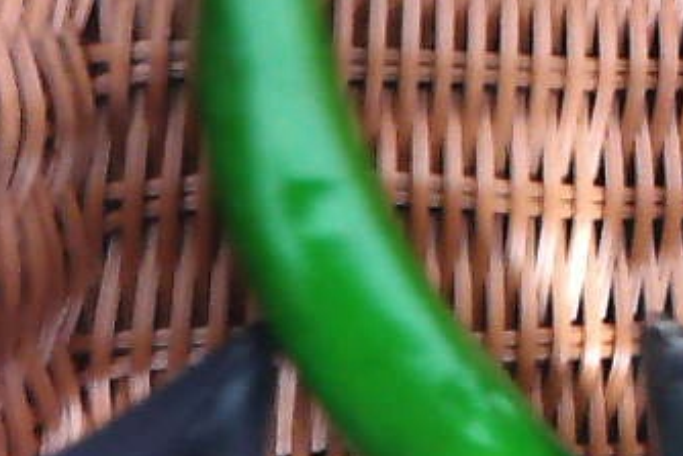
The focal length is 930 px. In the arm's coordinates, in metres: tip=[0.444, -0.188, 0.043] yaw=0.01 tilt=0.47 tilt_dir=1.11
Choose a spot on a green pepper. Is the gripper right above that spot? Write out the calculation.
Green pepper: at (365, 324)
Where the gripper would land: (460, 346)
Offset right in the picture ≈ -0.014 m
Offset up in the picture ≈ 0.005 m
Picture right, in the arm's axes = (cos(yaw), sin(yaw)) = (cos(0.01), sin(0.01)) = (1.000, 0.010)
Picture up, in the arm's axes = (-sin(yaw), cos(yaw)) = (-0.010, 1.000)
Move = offset right × picture right + offset up × picture up = -0.014 × (1.000, 0.010) + 0.005 × (-0.010, 1.000) = (-0.014, 0.005) m
Target = tip + move = (0.444, -0.188) + (-0.014, 0.005) = (0.430, -0.183) m
Distance to move = √((-0.014)² + 0.005²) = 0.015 m
Lined up (within 0.02 m)? 0.015 < 0.02, so yes
